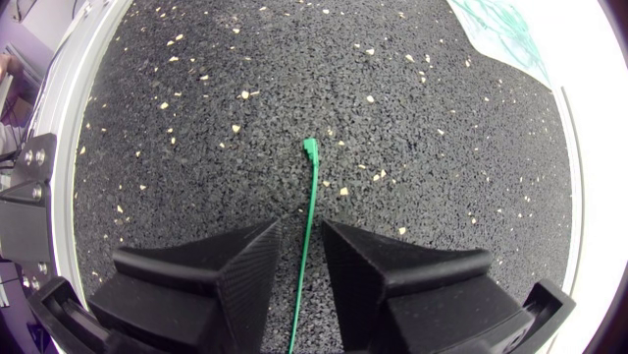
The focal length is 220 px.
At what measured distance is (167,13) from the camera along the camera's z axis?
139 millimetres

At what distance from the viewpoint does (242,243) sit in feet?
0.207

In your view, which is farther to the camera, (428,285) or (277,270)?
(277,270)

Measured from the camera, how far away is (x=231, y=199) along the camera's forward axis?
0.381ft

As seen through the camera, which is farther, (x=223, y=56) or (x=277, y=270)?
(x=223, y=56)

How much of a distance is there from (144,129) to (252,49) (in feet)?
0.297

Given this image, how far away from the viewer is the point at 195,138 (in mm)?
121

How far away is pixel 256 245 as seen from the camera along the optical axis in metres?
0.068

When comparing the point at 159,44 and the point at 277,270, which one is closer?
the point at 277,270

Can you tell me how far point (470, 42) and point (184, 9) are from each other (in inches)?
10.73

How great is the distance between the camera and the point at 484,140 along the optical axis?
0.435 feet

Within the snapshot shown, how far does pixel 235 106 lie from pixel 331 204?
0.079 m

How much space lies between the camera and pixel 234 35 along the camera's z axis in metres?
0.135

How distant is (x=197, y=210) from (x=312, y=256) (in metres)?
0.068

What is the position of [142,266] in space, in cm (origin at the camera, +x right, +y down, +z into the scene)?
(-3.6, 2.3, 3.6)

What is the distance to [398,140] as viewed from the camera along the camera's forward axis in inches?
5.01

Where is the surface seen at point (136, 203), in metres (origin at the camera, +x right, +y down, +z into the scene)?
(-0.107, 0.024, 0.111)
